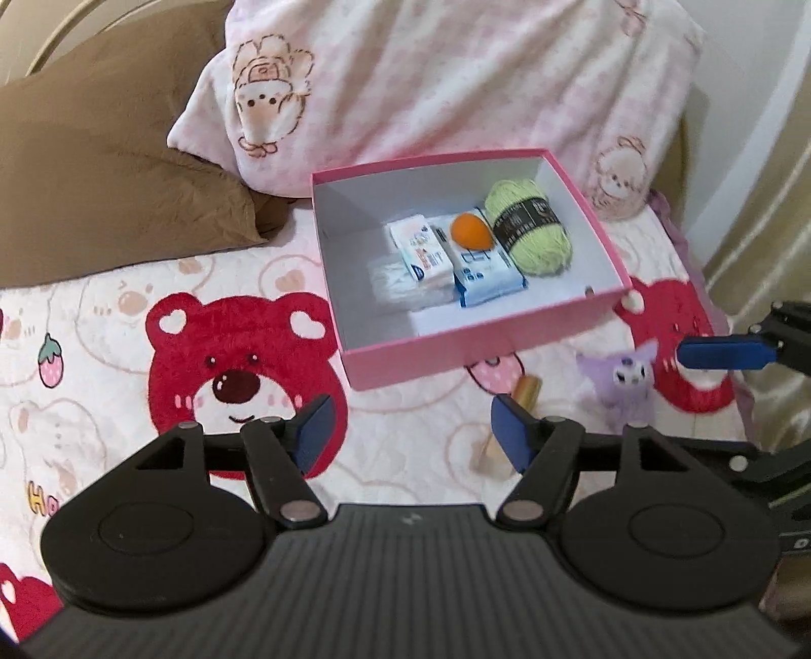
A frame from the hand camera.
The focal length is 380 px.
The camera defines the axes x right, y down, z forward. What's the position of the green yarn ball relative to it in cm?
(13.7, -9.7, 40.2)
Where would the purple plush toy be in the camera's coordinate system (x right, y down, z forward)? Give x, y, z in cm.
(24.2, 6.7, 36.7)
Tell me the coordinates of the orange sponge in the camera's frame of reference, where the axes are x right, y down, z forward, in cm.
(7.0, -10.1, 42.1)
